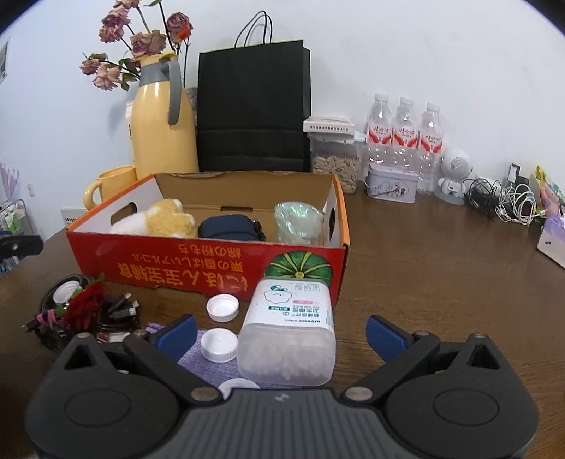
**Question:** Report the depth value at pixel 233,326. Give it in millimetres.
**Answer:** ~226 millimetres

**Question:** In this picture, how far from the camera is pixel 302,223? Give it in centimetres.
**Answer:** ~30.3 centimetres

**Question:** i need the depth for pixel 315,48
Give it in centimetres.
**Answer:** ~48.1 centimetres

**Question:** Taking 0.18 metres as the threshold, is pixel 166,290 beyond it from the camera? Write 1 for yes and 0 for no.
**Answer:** 1

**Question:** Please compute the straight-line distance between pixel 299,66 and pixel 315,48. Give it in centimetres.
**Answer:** ~14.4 centimetres

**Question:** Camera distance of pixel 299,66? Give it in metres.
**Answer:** ~0.420 metres

